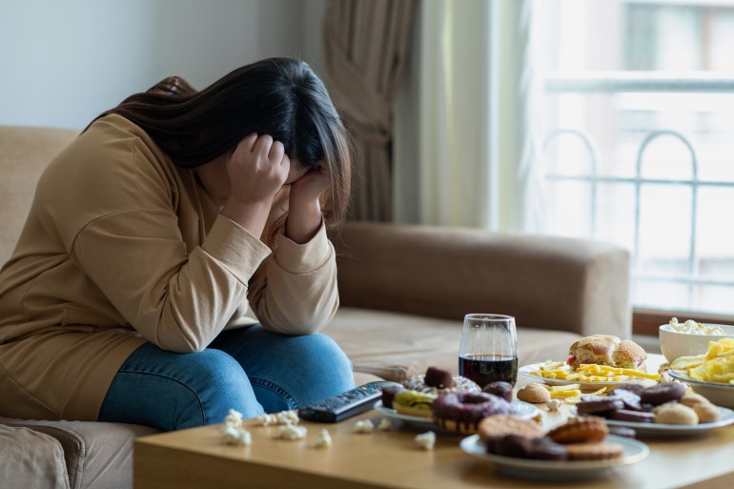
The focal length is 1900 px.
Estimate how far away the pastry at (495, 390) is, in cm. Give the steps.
Opposite edges: (482, 388), (512, 399)
Real span ≈ 4.3 cm
Span in the image = √((512 − 482)² + (399 − 388)²) = 32 px
Depth = focal length × real span ÷ span in the image = 1900 × 4.3 ÷ 32 = 255.3 cm
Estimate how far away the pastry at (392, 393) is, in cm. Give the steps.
Opposite edges: (397, 383), (384, 407)
Real span ≈ 3.5 cm
Span in the image = √((397 − 384)² + (407 − 383)²) = 27 px
Depth = focal length × real span ÷ span in the image = 1900 × 3.5 ÷ 27 = 246.3 cm
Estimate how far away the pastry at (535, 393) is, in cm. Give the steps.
Opposite edges: (517, 391), (551, 398)
Real span ≈ 4.8 cm
Span in the image = √((551 − 517)² + (398 − 391)²) = 35 px
Depth = focal length × real span ÷ span in the image = 1900 × 4.8 ÷ 35 = 260.6 cm
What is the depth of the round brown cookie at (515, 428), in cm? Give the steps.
Opposite edges: (477, 428), (542, 427)
Real span ≈ 8.0 cm
Span in the image = √((542 − 477)² + (428 − 427)²) = 65 px
Depth = focal length × real span ÷ span in the image = 1900 × 8.0 ÷ 65 = 233.8 cm
